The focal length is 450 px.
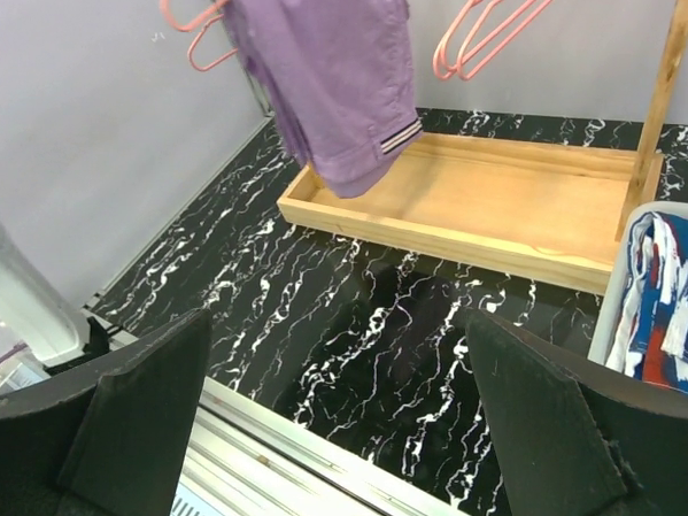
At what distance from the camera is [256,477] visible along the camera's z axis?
0.56 m

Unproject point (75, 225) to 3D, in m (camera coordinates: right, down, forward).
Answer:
(-0.528, -0.063, 0.876)

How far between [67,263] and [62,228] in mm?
73

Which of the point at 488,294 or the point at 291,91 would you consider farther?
the point at 488,294

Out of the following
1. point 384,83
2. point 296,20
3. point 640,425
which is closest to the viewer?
point 640,425

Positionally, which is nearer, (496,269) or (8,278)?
(8,278)

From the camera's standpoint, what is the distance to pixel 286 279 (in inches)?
29.88

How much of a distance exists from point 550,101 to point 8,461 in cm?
93.5

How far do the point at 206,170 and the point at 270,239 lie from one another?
335mm

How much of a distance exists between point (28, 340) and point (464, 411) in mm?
536

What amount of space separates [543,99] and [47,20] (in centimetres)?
88.7

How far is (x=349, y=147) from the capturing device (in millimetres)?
558

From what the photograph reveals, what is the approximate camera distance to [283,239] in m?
0.83

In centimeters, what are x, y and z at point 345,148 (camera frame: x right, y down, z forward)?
(0.1, -13.4, 55.5)

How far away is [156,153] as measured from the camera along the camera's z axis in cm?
98.5

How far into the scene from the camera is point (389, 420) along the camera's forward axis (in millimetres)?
558

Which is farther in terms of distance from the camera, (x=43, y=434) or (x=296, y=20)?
(x=296, y=20)

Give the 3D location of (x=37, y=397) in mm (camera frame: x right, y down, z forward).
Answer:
(-54, 24, 78)

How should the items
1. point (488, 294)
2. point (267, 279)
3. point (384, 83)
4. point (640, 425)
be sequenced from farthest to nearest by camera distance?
point (267, 279)
point (488, 294)
point (384, 83)
point (640, 425)

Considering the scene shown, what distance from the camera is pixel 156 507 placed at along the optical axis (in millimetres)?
106

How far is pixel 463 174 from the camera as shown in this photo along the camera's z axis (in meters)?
0.80

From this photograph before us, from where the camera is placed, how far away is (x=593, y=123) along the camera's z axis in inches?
31.55

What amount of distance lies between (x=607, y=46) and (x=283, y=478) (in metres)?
0.80
